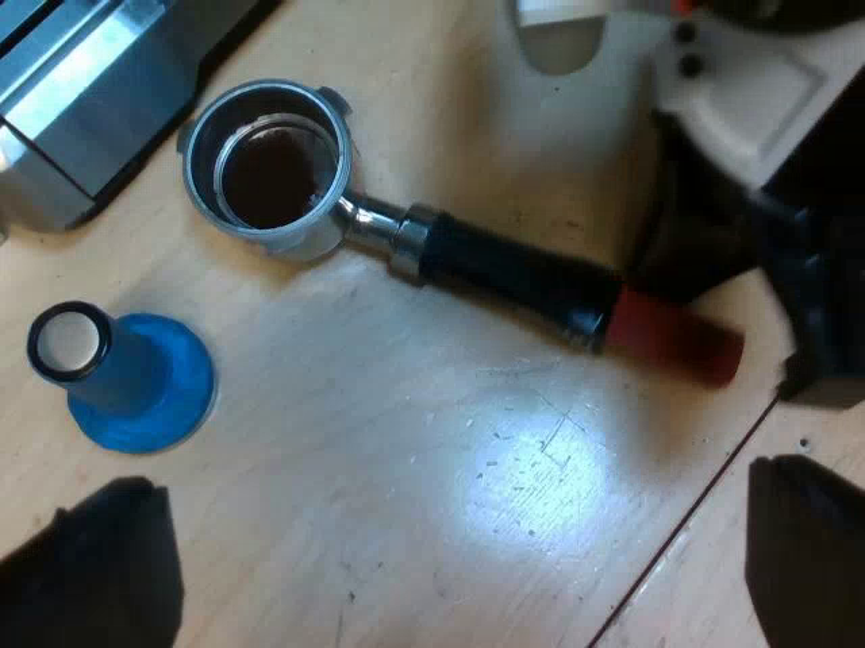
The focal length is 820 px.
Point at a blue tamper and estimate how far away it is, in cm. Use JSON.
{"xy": [129, 378], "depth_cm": 25.6}
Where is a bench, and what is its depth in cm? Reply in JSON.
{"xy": [446, 459], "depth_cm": 30.0}
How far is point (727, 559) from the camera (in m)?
0.293
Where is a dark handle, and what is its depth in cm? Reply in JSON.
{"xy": [514, 270], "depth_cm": 29.3}
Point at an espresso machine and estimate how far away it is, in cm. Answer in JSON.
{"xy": [95, 95], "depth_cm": 28.1}
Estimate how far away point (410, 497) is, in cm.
29.6
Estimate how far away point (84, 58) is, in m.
0.278
